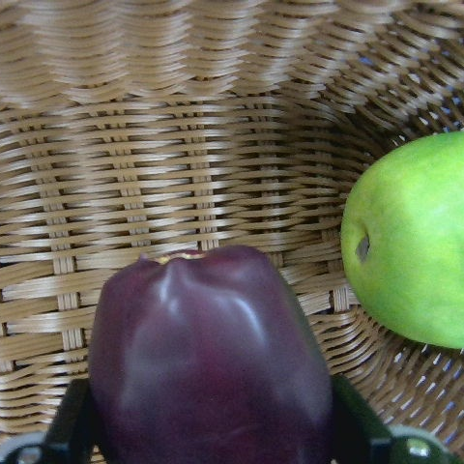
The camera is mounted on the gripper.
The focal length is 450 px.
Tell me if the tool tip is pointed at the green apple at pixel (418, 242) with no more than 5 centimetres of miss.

no

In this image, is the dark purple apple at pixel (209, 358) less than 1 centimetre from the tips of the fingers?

no

